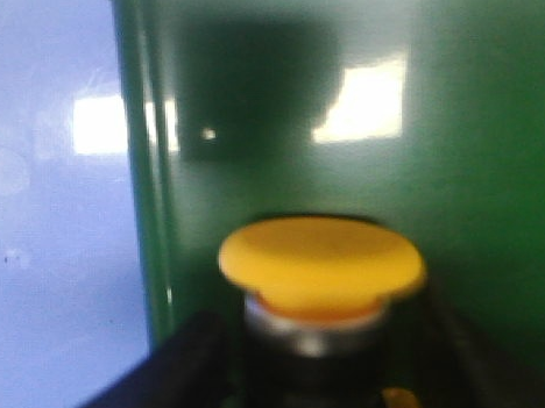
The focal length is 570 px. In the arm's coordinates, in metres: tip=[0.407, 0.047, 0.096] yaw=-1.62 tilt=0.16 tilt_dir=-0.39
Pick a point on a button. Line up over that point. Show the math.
Button: at (320, 265)
Spot straight below the gripper: (319, 379)
Gap right in the picture ≈ -0.001 m
Gap up in the picture ≈ 0.028 m
Picture right, in the arm's axes = (cos(yaw), sin(yaw)) = (cos(-1.62), sin(-1.62)) = (-0.049, -0.999)
Picture up, in the arm's axes = (-sin(yaw), cos(yaw)) = (0.999, -0.049)
Move = gap right × picture right + gap up × picture up = -0.001 × (-0.049, -0.999) + 0.028 × (0.999, -0.049) = (0.028, 0.000) m
Target = tip + move = (0.407, 0.047) + (0.028, 0.000) = (0.435, 0.047) m
Distance to move = √(0.028² + 0.000²) = 0.028 m
Lined up before moving (within 0.02 m)? 0.028 ≥ 0.02, so no
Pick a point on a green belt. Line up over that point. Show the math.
Green belt: at (507, 192)
Spot straight below the gripper: (319, 379)
Gap right in the picture ≈ 0.039 m
Gap up in the picture ≈ 0.038 m
Picture right, in the arm's axes = (cos(yaw), sin(yaw)) = (cos(-1.62), sin(-1.62)) = (-0.049, -0.999)
Picture up, in the arm's axes = (-sin(yaw), cos(yaw)) = (0.999, -0.049)
Move = gap right × picture right + gap up × picture up = 0.039 × (-0.049, -0.999) + 0.038 × (0.999, -0.049) = (0.036, -0.041) m
Target = tip + move = (0.407, 0.047) + (0.036, -0.041) = (0.443, 0.006) m
Distance to move = √(0.036² + (-0.041)²) = 0.055 m
Lined up before moving (within 0.02 m)? 0.055 ≥ 0.02, so no
